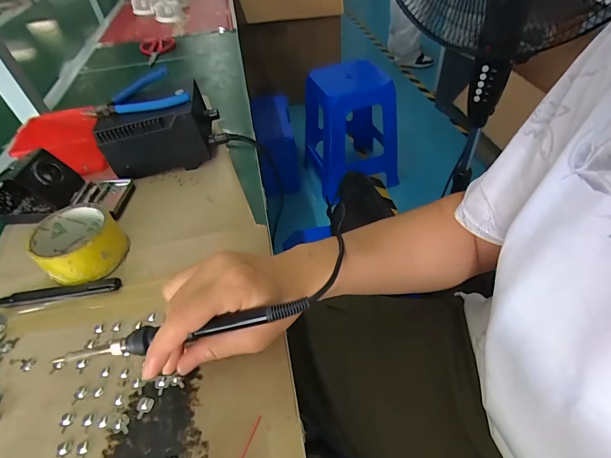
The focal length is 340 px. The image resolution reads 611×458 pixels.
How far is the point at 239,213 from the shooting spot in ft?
1.426

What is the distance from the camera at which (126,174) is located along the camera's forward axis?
499mm

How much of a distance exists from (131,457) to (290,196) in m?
1.410

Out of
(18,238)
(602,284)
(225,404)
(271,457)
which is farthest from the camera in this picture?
(18,238)

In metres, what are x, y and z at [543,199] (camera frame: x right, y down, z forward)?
(0.179, -0.022, 0.256)

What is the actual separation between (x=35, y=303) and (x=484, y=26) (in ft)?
2.411

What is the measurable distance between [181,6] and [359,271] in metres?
1.266

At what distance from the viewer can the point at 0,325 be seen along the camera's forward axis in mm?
345

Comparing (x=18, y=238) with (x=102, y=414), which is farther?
(x=18, y=238)

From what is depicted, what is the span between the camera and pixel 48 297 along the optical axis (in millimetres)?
360

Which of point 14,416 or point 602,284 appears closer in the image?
point 602,284

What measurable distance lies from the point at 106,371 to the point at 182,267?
0.391 feet

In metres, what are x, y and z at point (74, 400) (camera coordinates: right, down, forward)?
(-0.197, 0.146, 0.289)

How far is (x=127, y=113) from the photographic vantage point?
0.477 meters

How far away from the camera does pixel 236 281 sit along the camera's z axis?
0.256m

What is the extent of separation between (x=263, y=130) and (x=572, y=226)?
4.532 ft

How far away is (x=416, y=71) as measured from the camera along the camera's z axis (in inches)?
95.19

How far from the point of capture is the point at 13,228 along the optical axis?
45.2 centimetres

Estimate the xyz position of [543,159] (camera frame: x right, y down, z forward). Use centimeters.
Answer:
(18.3, -5.3, 26.1)

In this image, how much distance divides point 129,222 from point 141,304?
137 mm

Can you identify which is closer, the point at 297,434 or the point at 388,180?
the point at 297,434

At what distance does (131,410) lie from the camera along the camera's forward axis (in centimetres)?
28.1

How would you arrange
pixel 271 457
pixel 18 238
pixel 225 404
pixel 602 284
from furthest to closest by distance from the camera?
1. pixel 18 238
2. pixel 225 404
3. pixel 271 457
4. pixel 602 284
